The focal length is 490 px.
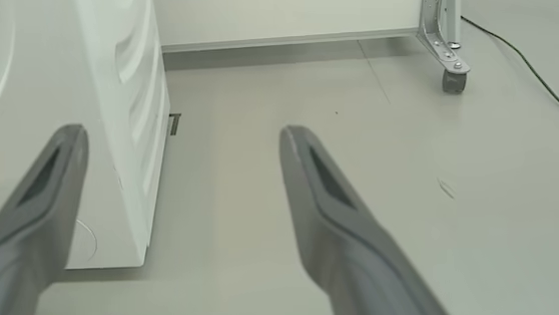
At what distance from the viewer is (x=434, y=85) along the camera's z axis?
3.868 ft

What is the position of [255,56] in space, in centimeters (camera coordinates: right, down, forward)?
(-6.4, -26.5, 131.4)

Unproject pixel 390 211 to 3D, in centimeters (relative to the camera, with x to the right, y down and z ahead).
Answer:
(16.6, 8.3, 84.2)

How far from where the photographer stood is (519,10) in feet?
4.916

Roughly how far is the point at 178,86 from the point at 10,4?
737 mm

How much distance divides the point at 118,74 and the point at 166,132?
1.405 feet

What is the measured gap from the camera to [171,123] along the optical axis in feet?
3.416

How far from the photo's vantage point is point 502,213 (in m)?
0.845

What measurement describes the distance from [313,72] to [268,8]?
19.6cm

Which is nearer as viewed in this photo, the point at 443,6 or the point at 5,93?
the point at 5,93

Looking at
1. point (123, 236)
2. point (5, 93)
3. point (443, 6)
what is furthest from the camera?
point (443, 6)

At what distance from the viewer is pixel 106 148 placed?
1.825 ft

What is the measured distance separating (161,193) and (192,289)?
224mm

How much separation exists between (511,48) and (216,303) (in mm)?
997

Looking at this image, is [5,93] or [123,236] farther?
[123,236]

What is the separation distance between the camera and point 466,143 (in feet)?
3.266

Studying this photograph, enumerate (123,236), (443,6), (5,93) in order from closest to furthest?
(5,93), (123,236), (443,6)

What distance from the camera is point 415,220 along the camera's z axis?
828 millimetres

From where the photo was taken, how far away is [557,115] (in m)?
1.067

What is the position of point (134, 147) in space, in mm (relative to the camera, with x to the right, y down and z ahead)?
(-196, -13, 654)

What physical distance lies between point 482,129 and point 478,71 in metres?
0.238

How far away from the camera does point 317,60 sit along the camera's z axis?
4.221ft
